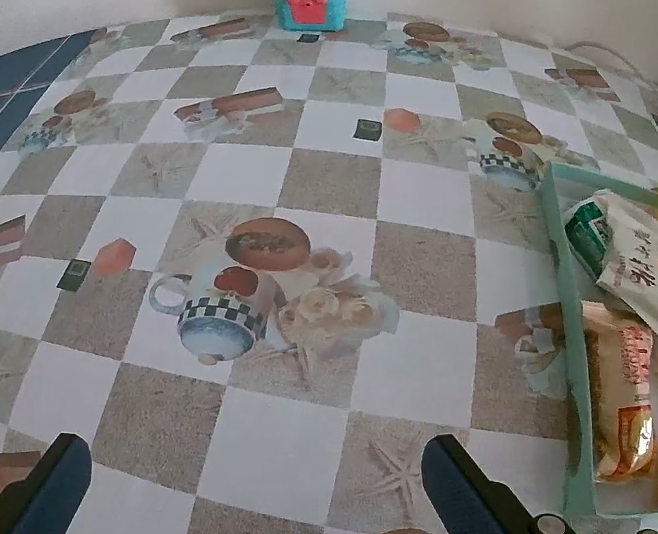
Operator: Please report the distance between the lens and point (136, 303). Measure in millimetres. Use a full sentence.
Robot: Point (136, 303) appears at a camera distance of 235 millimetres.
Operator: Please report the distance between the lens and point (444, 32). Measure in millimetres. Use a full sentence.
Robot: Point (444, 32) appears at a camera distance of 419 millimetres.
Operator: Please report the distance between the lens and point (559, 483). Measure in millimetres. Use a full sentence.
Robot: Point (559, 483) appears at a camera distance of 182 millimetres.
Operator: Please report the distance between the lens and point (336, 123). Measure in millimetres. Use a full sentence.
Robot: Point (336, 123) appears at a camera distance of 322 millimetres.
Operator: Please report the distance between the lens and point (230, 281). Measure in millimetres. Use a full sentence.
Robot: Point (230, 281) appears at a camera distance of 244 millimetres.
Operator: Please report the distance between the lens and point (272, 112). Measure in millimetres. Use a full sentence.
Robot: Point (272, 112) appears at a camera distance of 331 millimetres.
